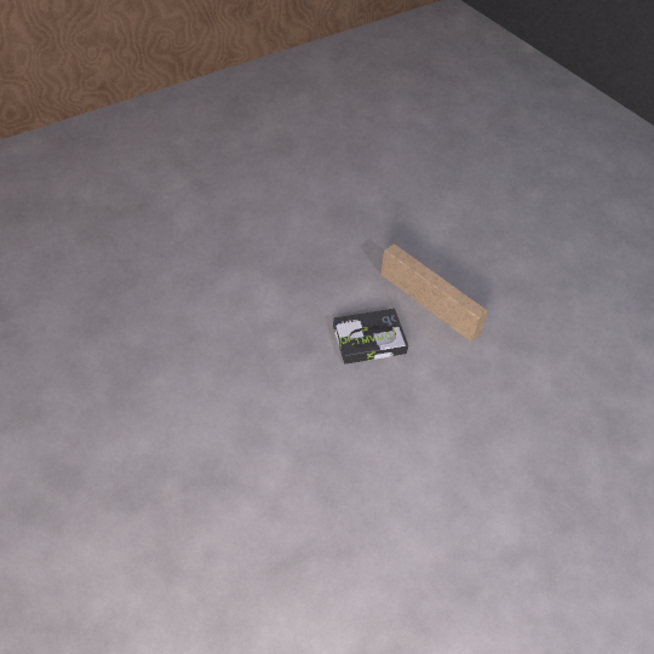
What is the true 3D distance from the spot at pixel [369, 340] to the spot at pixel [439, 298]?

0.087 m

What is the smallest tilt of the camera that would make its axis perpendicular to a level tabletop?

39°

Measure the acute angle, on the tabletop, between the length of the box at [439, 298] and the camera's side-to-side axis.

46°

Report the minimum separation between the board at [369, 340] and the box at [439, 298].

0.035 m

